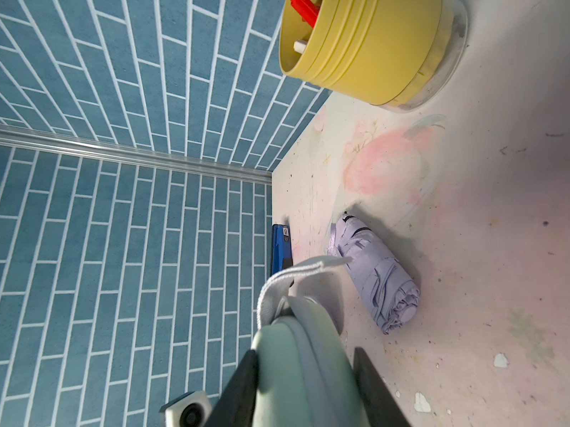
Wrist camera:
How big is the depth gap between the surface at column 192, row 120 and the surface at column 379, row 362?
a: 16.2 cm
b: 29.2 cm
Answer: b
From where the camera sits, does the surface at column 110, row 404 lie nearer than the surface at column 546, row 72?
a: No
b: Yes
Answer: a
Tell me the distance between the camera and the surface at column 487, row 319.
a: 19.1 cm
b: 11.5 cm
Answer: a
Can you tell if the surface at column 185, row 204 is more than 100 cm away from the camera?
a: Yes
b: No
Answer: b
